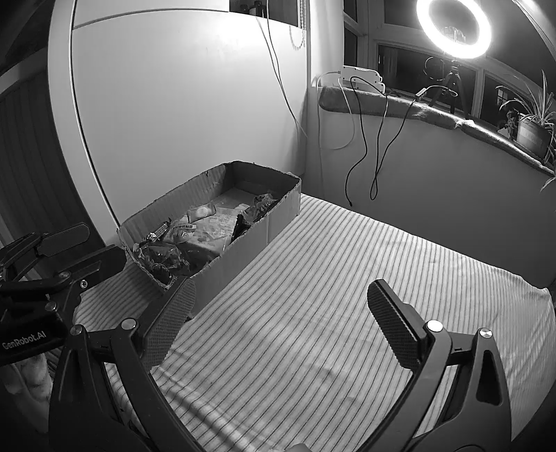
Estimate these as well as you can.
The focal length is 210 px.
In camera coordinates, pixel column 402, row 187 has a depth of 557 millimeters.
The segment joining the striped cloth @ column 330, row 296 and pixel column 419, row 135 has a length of 497 millimeters.
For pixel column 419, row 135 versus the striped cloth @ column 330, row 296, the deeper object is pixel column 419, row 135.
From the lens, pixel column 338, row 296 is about 236 millimeters away.
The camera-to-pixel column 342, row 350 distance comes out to 181 millimeters.
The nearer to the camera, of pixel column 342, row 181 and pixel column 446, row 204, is pixel column 446, row 204.
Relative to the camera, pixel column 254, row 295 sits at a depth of 239 millimeters.
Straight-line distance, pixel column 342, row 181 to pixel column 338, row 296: 516 millimeters.
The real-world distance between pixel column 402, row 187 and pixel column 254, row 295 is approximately 540 millimeters.
